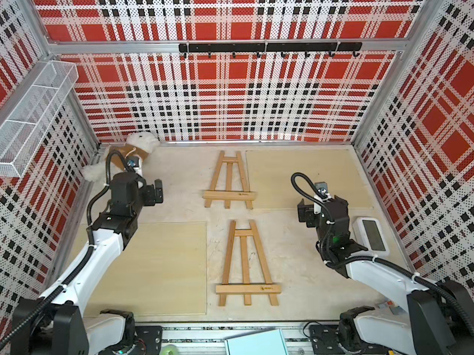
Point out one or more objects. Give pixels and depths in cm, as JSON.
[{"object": "black hook rail", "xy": [282, 47], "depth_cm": 90.1}, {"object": "green tape roll", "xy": [171, 348], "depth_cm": 74.1}]
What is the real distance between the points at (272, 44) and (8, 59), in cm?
78.1
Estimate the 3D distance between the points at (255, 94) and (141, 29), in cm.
47.7
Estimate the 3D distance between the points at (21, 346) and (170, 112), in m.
0.922
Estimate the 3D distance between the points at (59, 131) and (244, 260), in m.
0.805
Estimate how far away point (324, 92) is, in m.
1.094
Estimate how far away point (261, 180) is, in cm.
110.1
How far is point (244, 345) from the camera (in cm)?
70.9
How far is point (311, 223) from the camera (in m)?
0.816
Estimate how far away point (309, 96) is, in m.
1.115
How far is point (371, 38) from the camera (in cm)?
91.1
